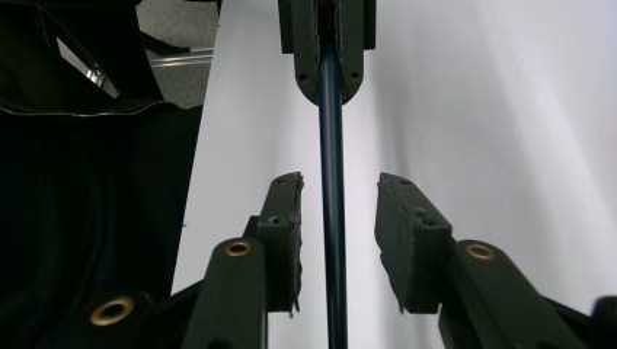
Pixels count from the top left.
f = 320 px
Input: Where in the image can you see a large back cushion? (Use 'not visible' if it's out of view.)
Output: not visible
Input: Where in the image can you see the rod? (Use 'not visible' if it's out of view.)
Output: (331, 131)
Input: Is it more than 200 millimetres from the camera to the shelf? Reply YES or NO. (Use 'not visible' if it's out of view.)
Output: not visible
